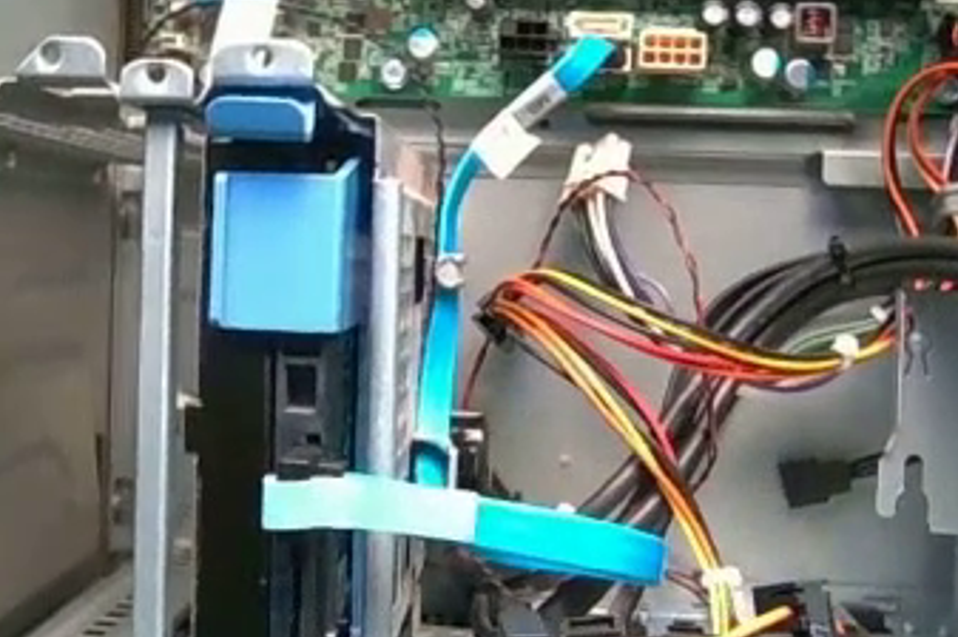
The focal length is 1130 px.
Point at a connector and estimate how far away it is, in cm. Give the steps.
Location: (669, 49)
Edges: (635, 49), (709, 49)
Span in the image = 709 - 635 = 74 px
Real span ≈ 2.0 cm
Distance from the camera = focal length * real span / span in the image = 1130 * 2.0 / 74 = 30.5 cm
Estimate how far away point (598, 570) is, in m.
0.185
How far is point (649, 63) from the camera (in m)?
0.317
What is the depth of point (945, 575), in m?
0.334
